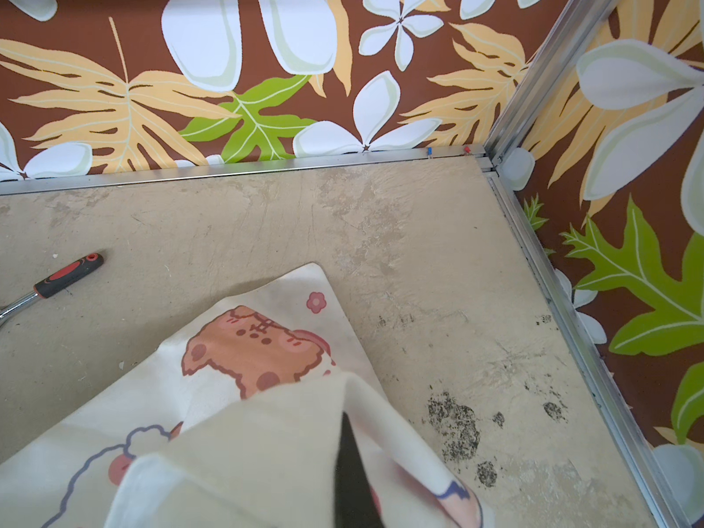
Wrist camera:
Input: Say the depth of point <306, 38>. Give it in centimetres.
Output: 32.8 cm.
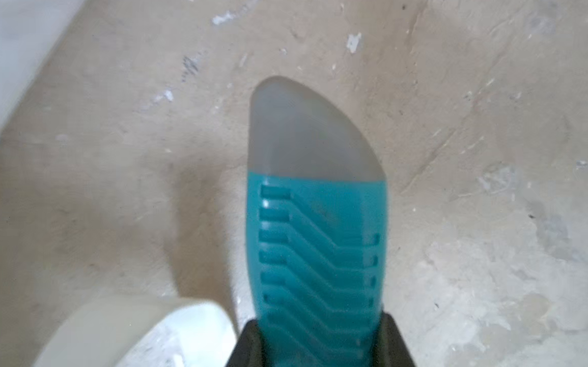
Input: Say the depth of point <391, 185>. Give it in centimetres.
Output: 15.1 cm.
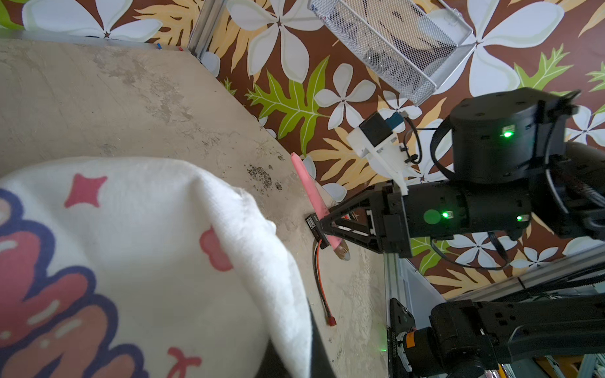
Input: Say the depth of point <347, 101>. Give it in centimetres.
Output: 54.9 cm.
